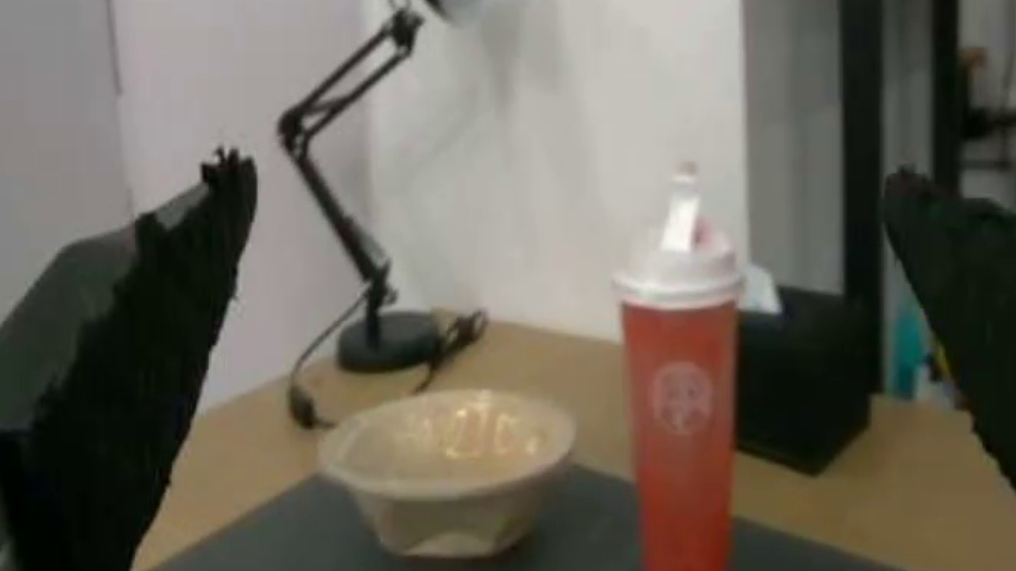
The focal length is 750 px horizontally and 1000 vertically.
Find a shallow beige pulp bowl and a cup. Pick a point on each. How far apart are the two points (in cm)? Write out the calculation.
Shallow beige pulp bowl: at (459, 448), depth ≈ 65.3 cm
Cup: at (680, 287), depth ≈ 46.4 cm
Gap across the image ≈ 19.6 cm
Depth gap = 65.3 − 46.4 = 18.9 cm
Distance = √(gap across the image² + depth gap²) = √(19.6² + 18.9²) = 27.2 cm
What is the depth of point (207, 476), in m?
0.757
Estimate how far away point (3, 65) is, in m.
1.098
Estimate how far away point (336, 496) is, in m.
0.696
